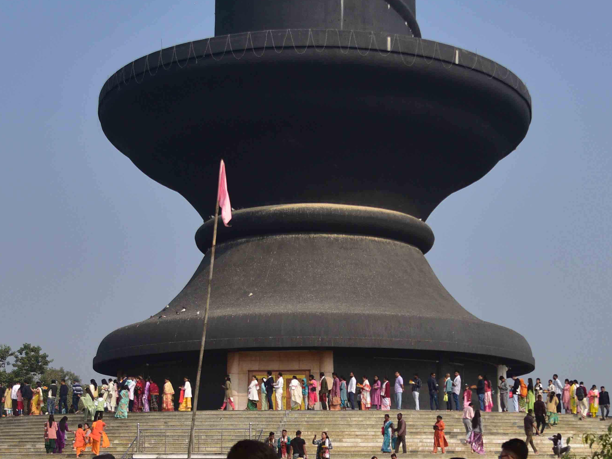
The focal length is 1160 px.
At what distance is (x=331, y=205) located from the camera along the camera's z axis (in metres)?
34.1

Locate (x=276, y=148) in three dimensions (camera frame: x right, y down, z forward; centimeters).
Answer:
(-84, -234, 3423)

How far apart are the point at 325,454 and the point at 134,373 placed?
42.7 ft

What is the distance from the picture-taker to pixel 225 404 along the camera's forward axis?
30153 millimetres

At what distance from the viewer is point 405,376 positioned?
103 ft

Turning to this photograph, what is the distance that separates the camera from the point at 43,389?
3029cm

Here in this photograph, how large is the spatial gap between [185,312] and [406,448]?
10.3m

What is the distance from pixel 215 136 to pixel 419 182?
634 centimetres

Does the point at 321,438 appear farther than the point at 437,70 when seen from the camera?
No

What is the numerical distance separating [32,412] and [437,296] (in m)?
11.8

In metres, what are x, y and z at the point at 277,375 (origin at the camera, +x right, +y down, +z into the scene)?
(-0.74, 3.81, 30.20)

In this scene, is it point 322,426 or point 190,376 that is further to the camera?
point 190,376

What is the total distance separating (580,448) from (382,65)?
1274cm

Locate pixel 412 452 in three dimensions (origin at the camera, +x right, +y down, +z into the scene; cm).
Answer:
(219, 456, 2354)

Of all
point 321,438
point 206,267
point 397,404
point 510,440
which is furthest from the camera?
point 206,267

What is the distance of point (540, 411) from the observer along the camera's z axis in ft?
81.9

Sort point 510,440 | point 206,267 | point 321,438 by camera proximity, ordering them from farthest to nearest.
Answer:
point 206,267
point 321,438
point 510,440

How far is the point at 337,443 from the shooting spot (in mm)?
24121

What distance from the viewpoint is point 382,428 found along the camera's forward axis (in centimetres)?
2472

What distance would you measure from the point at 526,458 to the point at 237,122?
27.2 metres

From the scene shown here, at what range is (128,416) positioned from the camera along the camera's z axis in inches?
1034

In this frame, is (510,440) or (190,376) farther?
(190,376)

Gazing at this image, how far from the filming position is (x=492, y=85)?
34289 mm
